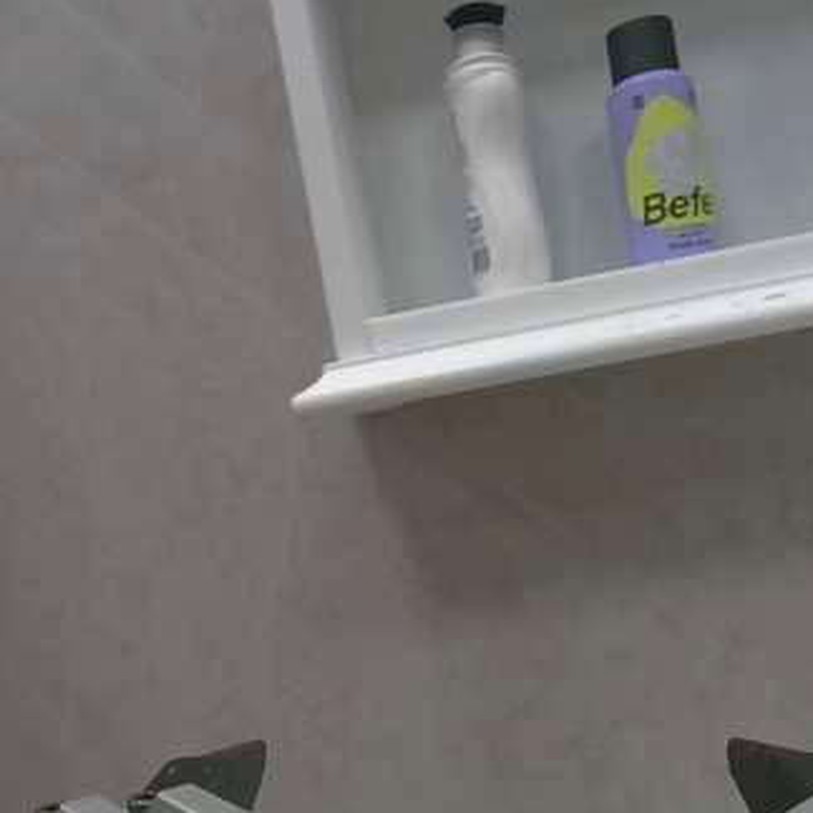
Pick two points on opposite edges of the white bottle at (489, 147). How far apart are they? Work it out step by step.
True size ≈ 3.2 cm
Edge pixels: (463, 151), (525, 142)
Apparent size = √((525 - 463)² + (151 - 142)²) = 63 px
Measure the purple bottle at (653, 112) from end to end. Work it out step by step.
True size ≈ 11.8 cm
Edge pixels: (637, 18), (678, 256)
Apparent size = √((678 - 637)² + (256 - 18)²) = 242 px
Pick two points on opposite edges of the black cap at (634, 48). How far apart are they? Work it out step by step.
True size ≈ 3.0 cm
Edge pixels: (611, 55), (672, 39)
Apparent size = √((672 - 611)² + (55 - 39)²) = 63 px
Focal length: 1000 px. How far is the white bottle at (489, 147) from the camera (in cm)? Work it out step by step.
Distance = focal length × true size / apparent size = 1000 × 3.2 / 63 = 50.8 cm
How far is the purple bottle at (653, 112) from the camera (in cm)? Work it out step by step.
Distance = focal length × true size / apparent size = 1000 × 11.8 / 242 = 48.8 cm
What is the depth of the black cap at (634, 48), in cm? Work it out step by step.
Distance = focal length × true size / apparent size = 1000 × 3.0 / 63 = 47.6 cm
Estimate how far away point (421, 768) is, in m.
0.625
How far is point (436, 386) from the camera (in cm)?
47.6
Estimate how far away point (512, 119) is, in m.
0.504
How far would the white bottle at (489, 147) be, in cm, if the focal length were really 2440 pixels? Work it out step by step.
Distance = focal length × true size / apparent size = 2440 × 3.2 / 63 = 123.9 cm
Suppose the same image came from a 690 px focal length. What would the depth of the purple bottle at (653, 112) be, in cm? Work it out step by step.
Distance = focal length × true size / apparent size = 690 × 11.8 / 242 = 33.6 cm
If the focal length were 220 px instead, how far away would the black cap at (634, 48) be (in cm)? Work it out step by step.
Distance = focal length × true size / apparent size = 220 × 3.0 / 63 = 10.5 cm
